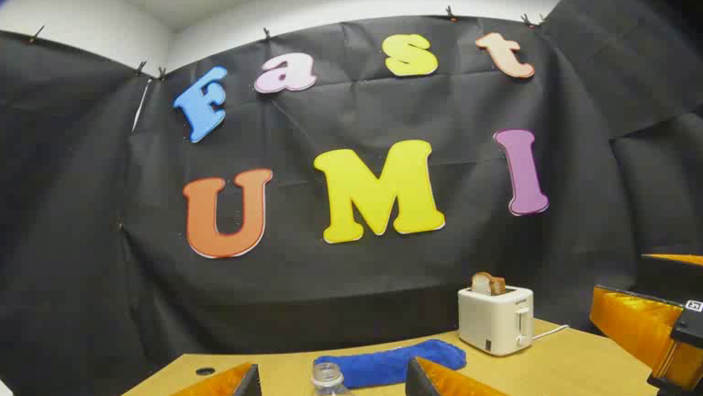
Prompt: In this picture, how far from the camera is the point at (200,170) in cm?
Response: 82.3 centimetres.

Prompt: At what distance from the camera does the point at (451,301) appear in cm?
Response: 71.9 centimetres.

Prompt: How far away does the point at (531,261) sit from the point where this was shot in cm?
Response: 72.6 centimetres.

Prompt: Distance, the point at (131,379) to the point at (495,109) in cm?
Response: 149.0 centimetres.

